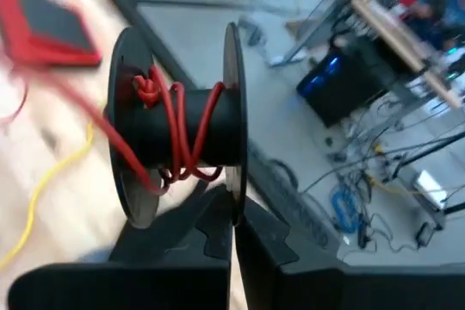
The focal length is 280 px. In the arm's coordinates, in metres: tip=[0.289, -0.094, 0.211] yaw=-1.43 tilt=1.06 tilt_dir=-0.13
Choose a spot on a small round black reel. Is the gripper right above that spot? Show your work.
Small round black reel: at (156, 138)
Where the gripper would land: (117, 297)
Gap right in the image ≈ -0.036 m, ignoring height (the point only appears right of the landing spot because of the viewpoint)
Gap up in the image ≈ 0.016 m
Image right, in the arm's axes = (cos(yaw), sin(yaw)) = (cos(-1.43), sin(-1.43)) = (0.140, -0.990)
Image up, in the arm's axes = (-sin(yaw), cos(yaw)) = (0.990, 0.140)
Move = gap right · image right + gap up · image up = -0.036 · (0.140, -0.990) + 0.016 · (0.990, 0.140) = (0.011, 0.038) m
New position = tip + move = (0.289, -0.094) + (0.011, 0.038) = (0.300, -0.056) m
Length of the move = √(0.011² + 0.038²) = 0.040 m
Lined up (within 0.02 m)? 0.040 ≥ 0.02, so no
